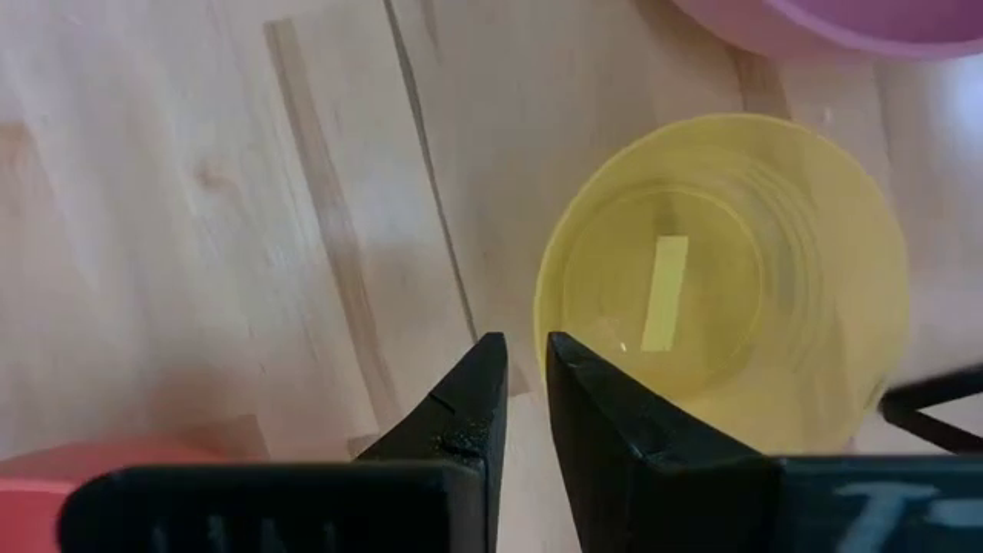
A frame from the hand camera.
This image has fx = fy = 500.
Tell me how far into the scene the yellow bowl seen at (722,277) sits, measured from the camera.
a: 0.19 meters
b: 0.11 meters
c: 0.07 meters
Answer:
a
how much do we shift the wrist sideways to center the fingers on the yellow bowl seen at (722,277)
a: right by 0.08 meters
b: left by 0.08 meters
Answer:
a
